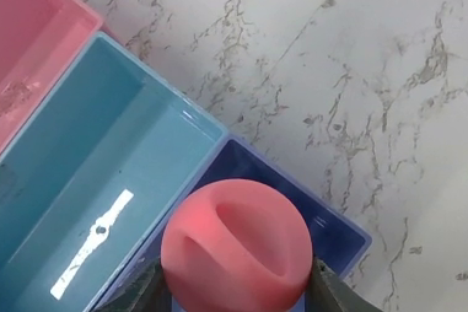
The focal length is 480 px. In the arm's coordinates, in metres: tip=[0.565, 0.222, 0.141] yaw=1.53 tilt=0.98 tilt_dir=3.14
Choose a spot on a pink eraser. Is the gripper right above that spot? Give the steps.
Pink eraser: pixel (237, 240)
Spot straight below the gripper: (238, 272)
Gap right in the image: about 0.002 m
Gap up in the image: about 0.009 m
Image right, in the arm's axes = (cos(yaw), sin(yaw)) = (cos(1.53), sin(1.53)) = (0.041, 0.999)
Image up, in the arm's axes = (-sin(yaw), cos(yaw)) = (-0.999, 0.041)
Move = gap right * image right + gap up * image up = 0.002 * (0.041, 0.999) + 0.009 * (-0.999, 0.041) = (-0.009, 0.002) m
Target = tip + move = (0.565, 0.222) + (-0.009, 0.002) = (0.556, 0.224) m
Distance to move = sqrt((-0.009)^2 + 0.002^2) = 0.009 m
Lined up (within 0.02 m)? 0.009 < 0.02, so yes
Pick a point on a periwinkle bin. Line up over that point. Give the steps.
Periwinkle bin: pixel (334, 237)
Spot straight below the gripper: (238, 272)
Gap right in the image: about 0.039 m
Gap up in the image: about 0.014 m
Image right, in the arm's axes = (cos(yaw), sin(yaw)) = (cos(1.53), sin(1.53)) = (0.041, 0.999)
Image up, in the arm's axes = (-sin(yaw), cos(yaw)) = (-0.999, 0.041)
Move = gap right * image right + gap up * image up = 0.039 * (0.041, 0.999) + 0.014 * (-0.999, 0.041) = (-0.012, 0.040) m
Target = tip + move = (0.565, 0.222) + (-0.012, 0.040) = (0.553, 0.262) m
Distance to move = sqrt((-0.012)^2 + 0.040^2) = 0.042 m
Lined up to begin with (within 0.02 m)? 0.042 >= 0.02, so no
